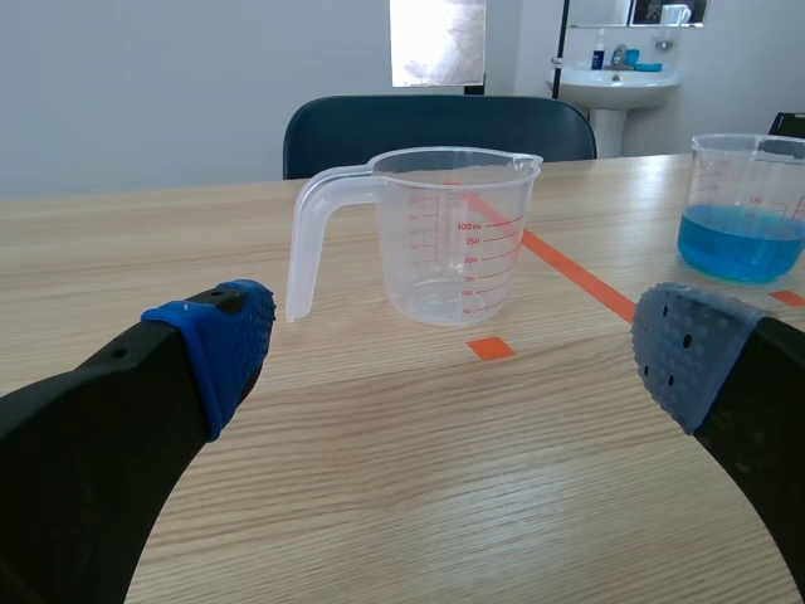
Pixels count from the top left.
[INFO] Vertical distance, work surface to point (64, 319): 0.0cm.
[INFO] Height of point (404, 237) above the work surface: 5.8cm.
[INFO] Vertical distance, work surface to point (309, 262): 4.3cm.
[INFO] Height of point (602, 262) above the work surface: 0.0cm.
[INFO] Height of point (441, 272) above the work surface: 3.8cm.
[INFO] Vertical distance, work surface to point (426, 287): 2.7cm.
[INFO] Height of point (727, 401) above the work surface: 9.8cm.
